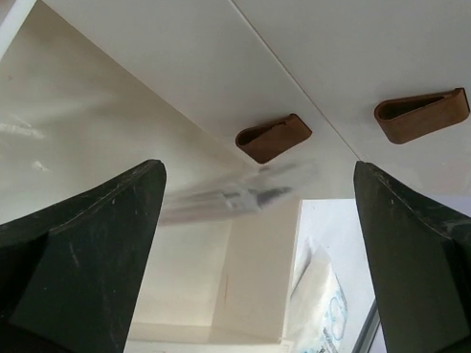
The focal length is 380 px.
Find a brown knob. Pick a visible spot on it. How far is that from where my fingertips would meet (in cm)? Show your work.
Where the fingertips would meet: at (257, 169), depth ≈ 14.9 cm
Brown knob: at (407, 119), depth ≈ 15.8 cm
Ahead = object depth − fingertip depth = 15.8 − 14.9 = 0.9 cm
Right of the fingertips ≈ 6.3 cm
Down from the fingertips ≈ -2.0 cm
Straight-line distance = √(ahead² + right² + down²) = √(0.9² + 6.3² + (-2.0)²) = 6.7 cm
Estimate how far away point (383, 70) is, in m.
0.148
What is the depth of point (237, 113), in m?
0.192
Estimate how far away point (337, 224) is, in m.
0.551
